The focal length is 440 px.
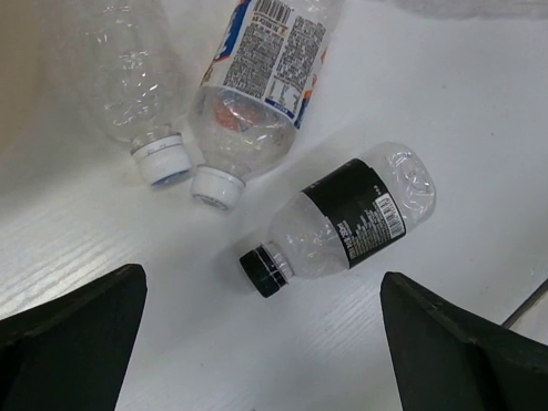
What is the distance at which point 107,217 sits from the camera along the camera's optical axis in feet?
0.91

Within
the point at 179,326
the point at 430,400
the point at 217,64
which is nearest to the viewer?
the point at 430,400

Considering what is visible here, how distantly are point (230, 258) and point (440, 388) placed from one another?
0.22 m

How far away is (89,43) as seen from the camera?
0.27 meters

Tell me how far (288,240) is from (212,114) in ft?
0.30

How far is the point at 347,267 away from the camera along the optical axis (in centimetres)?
28.7

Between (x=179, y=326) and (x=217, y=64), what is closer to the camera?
(x=217, y=64)

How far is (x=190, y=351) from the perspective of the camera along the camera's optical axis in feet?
0.92

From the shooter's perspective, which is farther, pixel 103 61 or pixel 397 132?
pixel 397 132

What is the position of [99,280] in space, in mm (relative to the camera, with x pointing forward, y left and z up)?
(126, 51, -22)

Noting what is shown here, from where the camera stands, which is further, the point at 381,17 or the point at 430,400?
the point at 381,17

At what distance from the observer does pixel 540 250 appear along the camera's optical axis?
0.39 metres

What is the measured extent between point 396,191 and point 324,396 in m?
0.15

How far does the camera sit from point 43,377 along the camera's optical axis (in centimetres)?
8.6

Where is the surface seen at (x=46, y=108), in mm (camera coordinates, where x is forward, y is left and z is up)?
(277, 143, 61)

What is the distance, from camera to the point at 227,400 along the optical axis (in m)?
0.28

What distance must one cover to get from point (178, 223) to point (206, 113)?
77mm

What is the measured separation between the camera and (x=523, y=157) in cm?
39.6

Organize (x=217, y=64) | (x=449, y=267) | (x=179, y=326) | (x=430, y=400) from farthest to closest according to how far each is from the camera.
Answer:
(x=449, y=267) > (x=179, y=326) > (x=217, y=64) > (x=430, y=400)

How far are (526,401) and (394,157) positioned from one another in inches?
9.15

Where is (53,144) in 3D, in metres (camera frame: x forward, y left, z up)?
(0.275, 0.138, 0.038)

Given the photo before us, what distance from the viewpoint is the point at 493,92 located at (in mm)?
396

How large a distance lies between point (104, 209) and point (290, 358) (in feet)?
0.52
